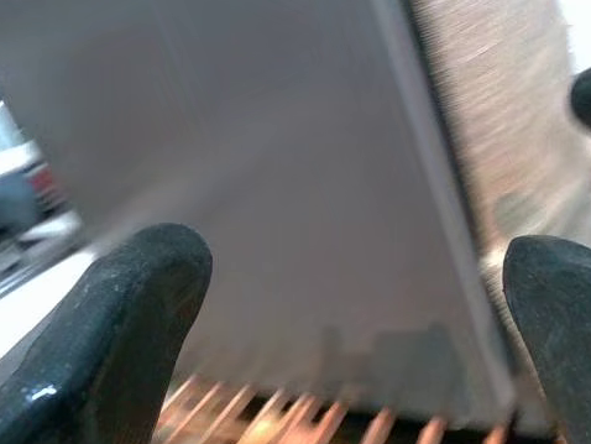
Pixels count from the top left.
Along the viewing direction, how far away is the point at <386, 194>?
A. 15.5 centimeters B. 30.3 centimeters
B
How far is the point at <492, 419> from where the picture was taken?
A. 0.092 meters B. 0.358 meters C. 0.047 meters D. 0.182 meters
B
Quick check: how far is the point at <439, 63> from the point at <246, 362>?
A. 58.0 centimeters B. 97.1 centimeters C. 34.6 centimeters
C
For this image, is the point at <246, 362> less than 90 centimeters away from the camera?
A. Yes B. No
A
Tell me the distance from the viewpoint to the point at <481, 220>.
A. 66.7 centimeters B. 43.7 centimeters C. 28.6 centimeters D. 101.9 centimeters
C
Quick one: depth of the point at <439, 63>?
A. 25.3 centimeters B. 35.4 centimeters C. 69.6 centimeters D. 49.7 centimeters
A
